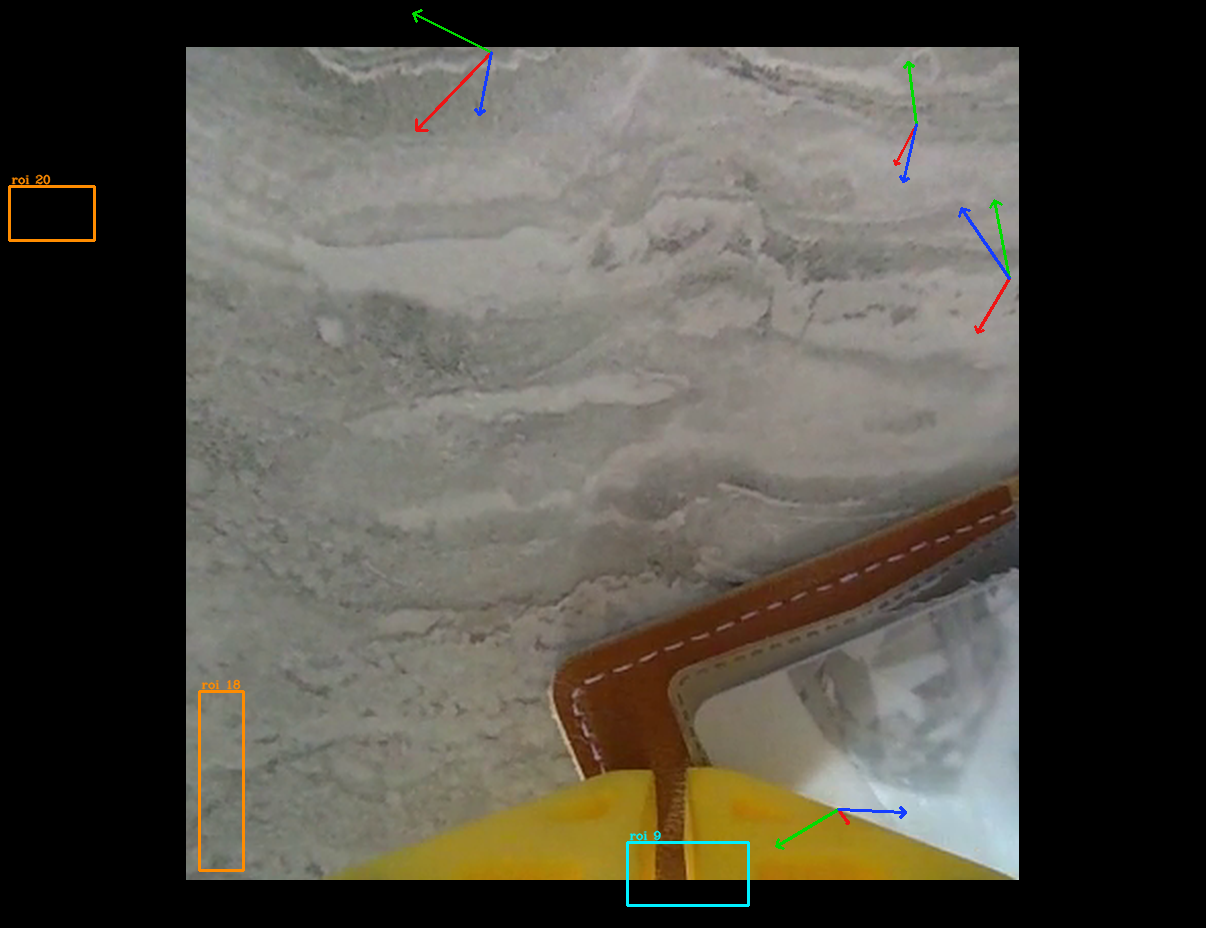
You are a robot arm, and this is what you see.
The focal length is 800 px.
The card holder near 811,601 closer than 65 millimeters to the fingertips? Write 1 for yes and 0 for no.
1
